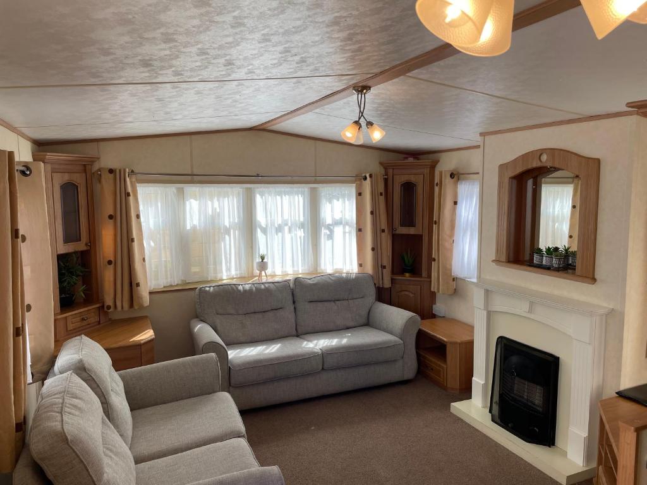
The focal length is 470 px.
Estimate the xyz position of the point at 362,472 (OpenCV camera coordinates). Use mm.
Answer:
(254, 1504, 3074)

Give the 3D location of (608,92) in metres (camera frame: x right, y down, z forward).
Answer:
(1.45, -0.76, 2.39)

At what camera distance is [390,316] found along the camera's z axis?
4676mm

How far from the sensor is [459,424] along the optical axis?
3.71 metres

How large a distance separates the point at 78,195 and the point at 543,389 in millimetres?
4058

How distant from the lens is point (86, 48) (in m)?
1.72

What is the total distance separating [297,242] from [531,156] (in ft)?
9.02

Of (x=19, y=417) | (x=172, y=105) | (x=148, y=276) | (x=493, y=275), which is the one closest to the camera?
(x=19, y=417)

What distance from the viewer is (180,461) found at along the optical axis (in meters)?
2.38

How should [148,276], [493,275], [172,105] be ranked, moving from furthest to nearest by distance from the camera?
[148,276] → [493,275] → [172,105]

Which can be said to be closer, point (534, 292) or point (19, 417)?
point (19, 417)

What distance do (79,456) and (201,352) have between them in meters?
2.01

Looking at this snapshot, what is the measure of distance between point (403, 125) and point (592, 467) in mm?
2774

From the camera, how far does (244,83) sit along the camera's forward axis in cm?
261

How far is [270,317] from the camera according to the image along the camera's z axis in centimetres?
460

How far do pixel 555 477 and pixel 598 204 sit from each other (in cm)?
174

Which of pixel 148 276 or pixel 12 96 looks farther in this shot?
pixel 148 276

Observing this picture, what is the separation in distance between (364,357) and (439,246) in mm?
1443

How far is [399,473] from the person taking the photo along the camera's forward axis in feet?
9.99

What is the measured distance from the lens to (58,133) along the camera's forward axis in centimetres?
368

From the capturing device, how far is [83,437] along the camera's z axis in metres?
1.84

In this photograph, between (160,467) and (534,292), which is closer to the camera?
(160,467)

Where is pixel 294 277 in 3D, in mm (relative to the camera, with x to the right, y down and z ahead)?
(-329, 393, 5258)
